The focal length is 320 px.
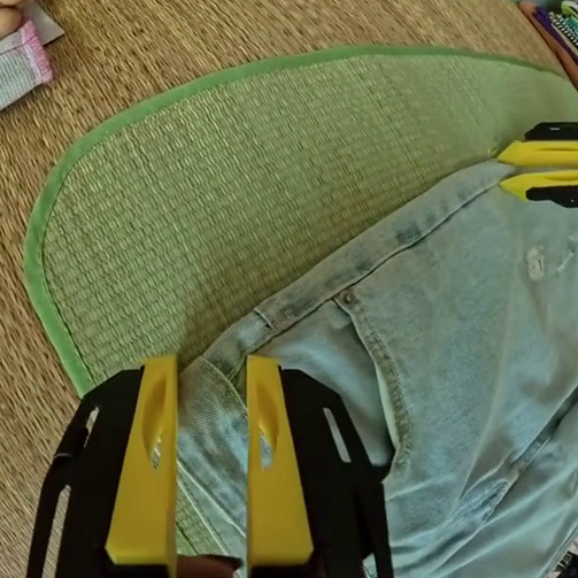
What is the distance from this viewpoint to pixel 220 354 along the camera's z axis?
0.220m

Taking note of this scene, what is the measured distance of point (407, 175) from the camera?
0.322 metres

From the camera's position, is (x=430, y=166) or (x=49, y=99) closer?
(x=49, y=99)

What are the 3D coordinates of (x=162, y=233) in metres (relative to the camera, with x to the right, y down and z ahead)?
(-0.092, -0.044, 0.233)

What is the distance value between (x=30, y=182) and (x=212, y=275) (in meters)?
0.171

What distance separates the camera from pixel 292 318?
0.242 metres

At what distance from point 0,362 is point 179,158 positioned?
0.216 metres

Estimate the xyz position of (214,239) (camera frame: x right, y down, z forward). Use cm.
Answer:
(-5.5, -3.9, 24.5)

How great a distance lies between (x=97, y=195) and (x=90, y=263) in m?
0.055

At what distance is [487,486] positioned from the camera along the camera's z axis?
0.267m

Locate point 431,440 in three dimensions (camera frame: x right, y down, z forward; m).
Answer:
(0.134, 0.125, 0.259)

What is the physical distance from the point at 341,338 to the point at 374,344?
2.8 cm

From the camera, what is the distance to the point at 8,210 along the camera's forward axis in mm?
195

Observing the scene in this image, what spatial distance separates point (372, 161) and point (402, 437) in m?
0.248

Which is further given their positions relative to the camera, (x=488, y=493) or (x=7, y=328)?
(x=488, y=493)

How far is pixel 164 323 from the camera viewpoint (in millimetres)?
223

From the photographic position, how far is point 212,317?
0.235 meters

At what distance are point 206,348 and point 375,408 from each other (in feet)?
0.461

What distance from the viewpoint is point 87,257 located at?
212mm

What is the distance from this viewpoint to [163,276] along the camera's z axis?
22.8cm
